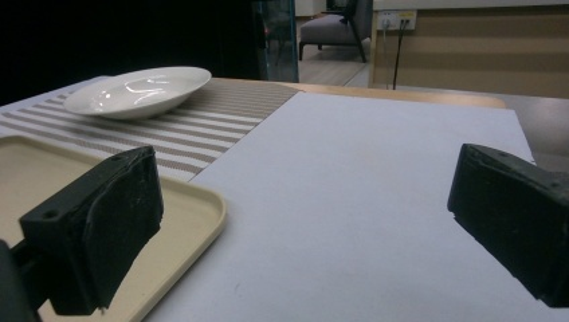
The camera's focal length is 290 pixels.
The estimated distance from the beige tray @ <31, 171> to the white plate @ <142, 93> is 9.1 inches.
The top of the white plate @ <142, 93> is 1.6 inches above the table.
